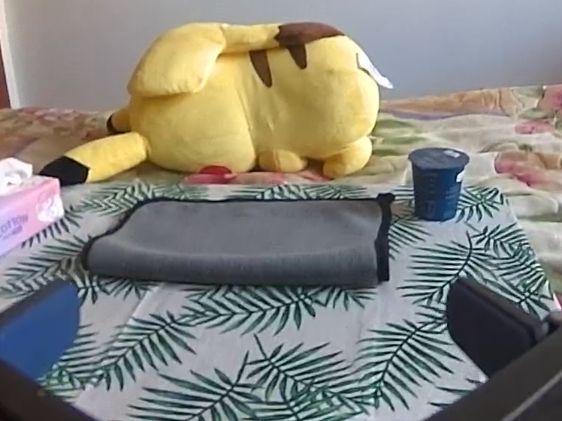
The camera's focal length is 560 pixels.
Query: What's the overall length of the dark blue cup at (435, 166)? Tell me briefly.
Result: Maybe 8.0 centimetres.
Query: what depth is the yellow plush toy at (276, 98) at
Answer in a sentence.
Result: I'd estimate 79.8 centimetres.
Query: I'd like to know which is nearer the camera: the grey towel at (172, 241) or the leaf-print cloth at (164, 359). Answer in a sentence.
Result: The leaf-print cloth sits closer.
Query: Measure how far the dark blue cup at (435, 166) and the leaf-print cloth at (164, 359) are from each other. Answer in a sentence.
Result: The distance is about 34.1 centimetres.
